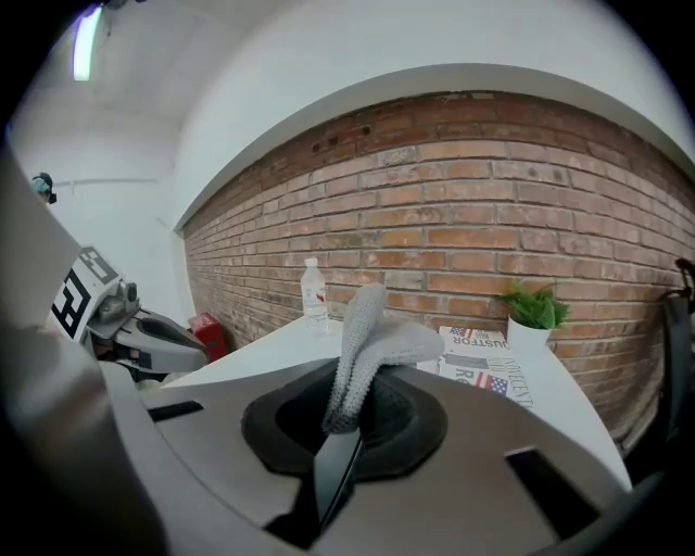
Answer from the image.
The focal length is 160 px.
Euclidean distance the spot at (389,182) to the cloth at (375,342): 45.3 cm
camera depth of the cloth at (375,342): 9.4 cm
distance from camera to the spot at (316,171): 51.7 cm
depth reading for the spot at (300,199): 56.8 cm
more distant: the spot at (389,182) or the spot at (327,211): The spot at (327,211)
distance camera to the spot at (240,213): 78.1 cm
